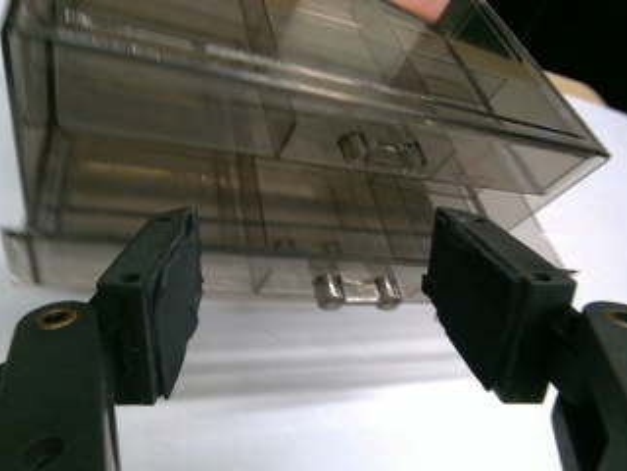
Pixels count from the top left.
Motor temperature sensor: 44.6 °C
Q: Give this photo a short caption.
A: Gripper facing clear plastic drawers
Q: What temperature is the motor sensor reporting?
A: The motor sensor reports 44.6 °C.
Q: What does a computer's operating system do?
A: It manages the computer's hardware and lets other programs run on it.
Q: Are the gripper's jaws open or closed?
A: Open
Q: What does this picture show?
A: A black two-fingered gripper is in front of a see-through smoky plastic drawer unit on a white surface.
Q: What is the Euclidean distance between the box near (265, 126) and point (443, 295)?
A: ~79 mm
